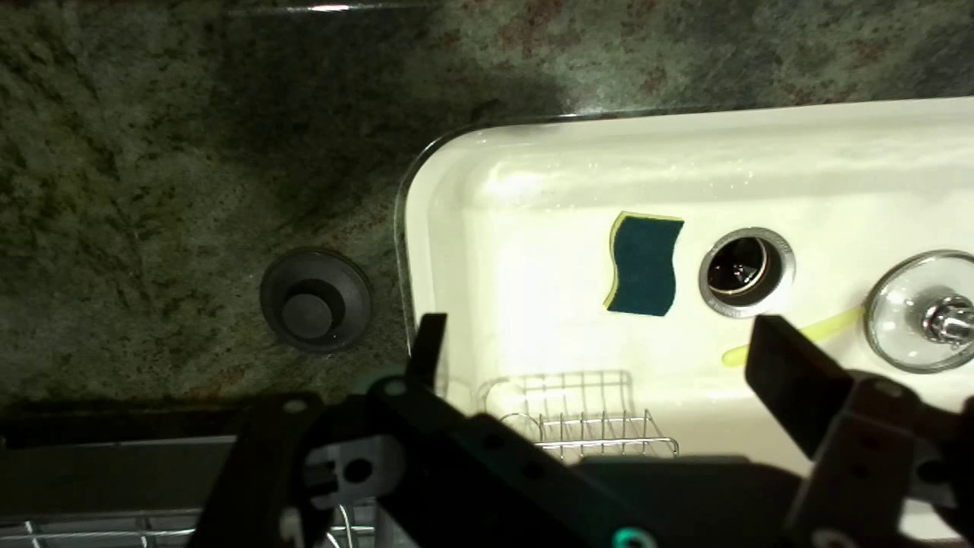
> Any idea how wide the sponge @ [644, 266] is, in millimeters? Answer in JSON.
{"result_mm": 71}
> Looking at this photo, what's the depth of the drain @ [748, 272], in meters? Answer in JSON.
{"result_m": 0.667}
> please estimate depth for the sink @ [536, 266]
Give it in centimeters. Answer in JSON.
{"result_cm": 64.5}
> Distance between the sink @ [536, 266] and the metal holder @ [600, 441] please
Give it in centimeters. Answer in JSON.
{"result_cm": 23.1}
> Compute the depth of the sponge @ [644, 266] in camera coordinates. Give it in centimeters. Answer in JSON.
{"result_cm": 64.8}
